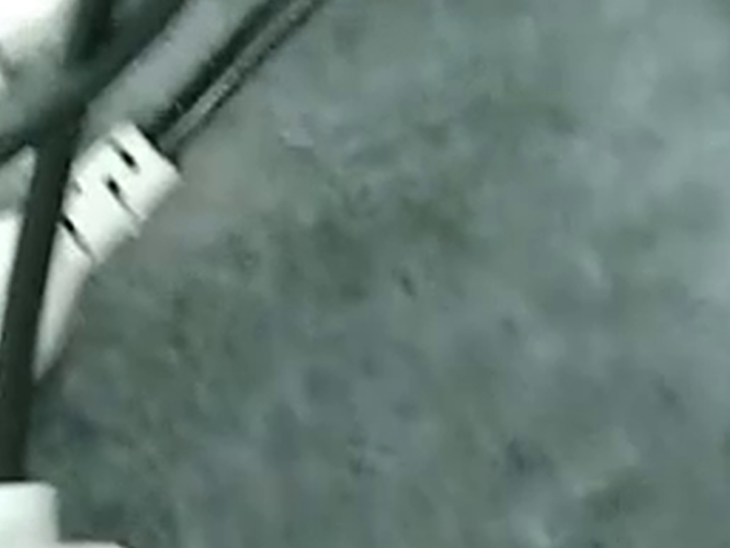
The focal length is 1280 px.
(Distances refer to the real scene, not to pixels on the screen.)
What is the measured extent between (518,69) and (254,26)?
3.2 cm

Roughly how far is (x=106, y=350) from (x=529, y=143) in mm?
56

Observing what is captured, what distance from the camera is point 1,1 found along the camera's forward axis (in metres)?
0.154

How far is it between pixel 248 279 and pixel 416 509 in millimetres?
34

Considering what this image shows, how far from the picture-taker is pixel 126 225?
6.15 inches

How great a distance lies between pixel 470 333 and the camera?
0.152 metres

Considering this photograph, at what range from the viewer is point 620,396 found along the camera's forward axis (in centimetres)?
14.9

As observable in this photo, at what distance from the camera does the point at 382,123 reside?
156 millimetres

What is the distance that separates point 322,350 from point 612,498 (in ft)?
0.122

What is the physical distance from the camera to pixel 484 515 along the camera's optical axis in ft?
0.489

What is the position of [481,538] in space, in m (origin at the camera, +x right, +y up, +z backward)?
(0.014, -0.030, -0.148)

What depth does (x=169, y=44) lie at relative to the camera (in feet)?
0.528

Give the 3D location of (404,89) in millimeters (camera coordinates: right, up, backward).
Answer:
(4, 21, -157)

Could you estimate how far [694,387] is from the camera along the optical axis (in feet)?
0.486

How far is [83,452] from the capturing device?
0.511 feet

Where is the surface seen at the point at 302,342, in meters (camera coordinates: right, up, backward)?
(-0.007, -0.008, -0.154)
